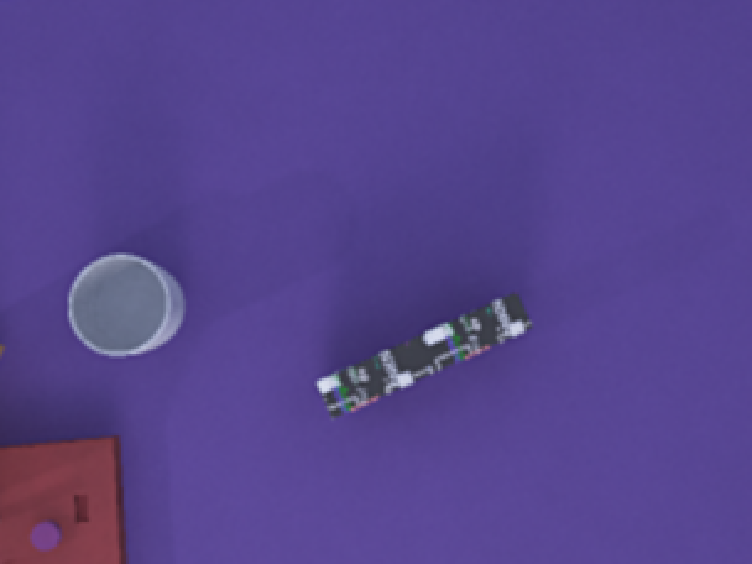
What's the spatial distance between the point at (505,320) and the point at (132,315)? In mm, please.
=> 278 mm
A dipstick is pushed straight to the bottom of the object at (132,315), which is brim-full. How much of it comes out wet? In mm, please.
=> 51 mm
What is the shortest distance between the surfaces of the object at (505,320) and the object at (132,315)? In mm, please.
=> 112 mm
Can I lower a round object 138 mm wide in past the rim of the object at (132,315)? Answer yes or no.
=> no
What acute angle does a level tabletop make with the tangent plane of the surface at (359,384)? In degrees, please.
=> 0 degrees
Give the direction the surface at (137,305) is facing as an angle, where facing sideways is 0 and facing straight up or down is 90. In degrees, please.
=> 90 degrees
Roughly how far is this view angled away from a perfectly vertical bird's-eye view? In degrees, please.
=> 3 degrees
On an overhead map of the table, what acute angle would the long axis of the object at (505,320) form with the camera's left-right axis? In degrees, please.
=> 24 degrees
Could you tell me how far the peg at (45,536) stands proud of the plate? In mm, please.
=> 6 mm
